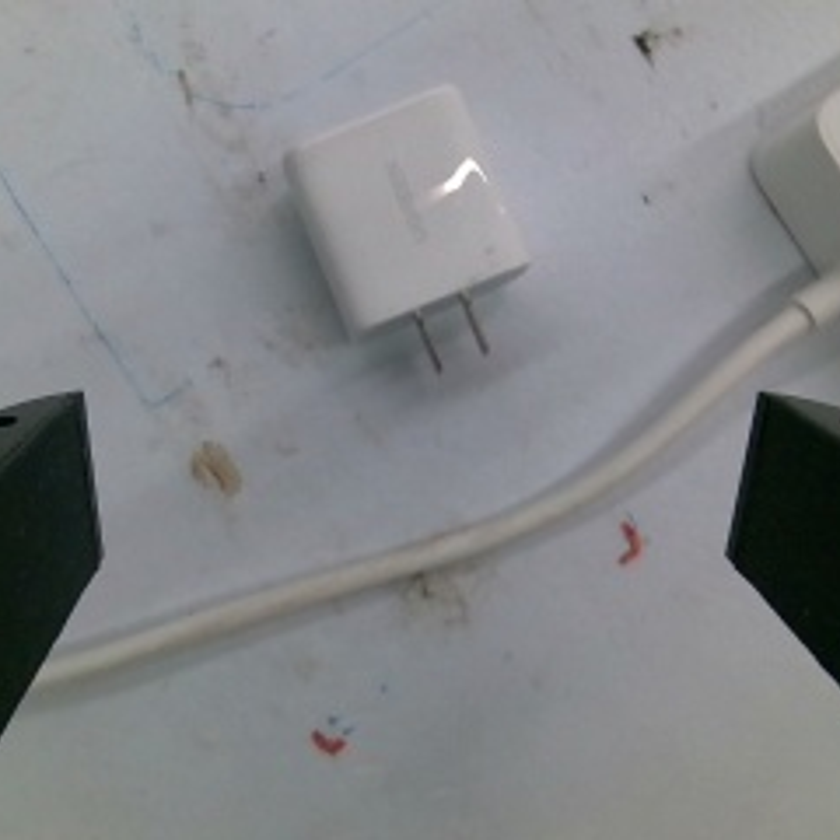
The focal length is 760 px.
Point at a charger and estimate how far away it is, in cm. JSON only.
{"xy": [411, 211], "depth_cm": 18.1}
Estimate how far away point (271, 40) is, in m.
0.210
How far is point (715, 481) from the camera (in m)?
0.204
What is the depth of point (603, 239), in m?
0.207
